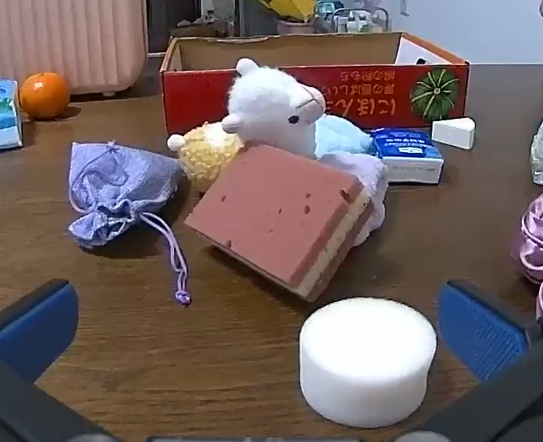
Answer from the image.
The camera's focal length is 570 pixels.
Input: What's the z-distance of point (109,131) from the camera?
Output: about 60.0 cm
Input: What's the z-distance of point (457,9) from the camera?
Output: about 161.3 cm
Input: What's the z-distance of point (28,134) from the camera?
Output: about 59.0 cm
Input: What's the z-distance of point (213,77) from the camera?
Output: about 53.9 cm
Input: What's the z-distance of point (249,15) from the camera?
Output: about 313.2 cm
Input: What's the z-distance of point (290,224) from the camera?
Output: about 31.1 cm
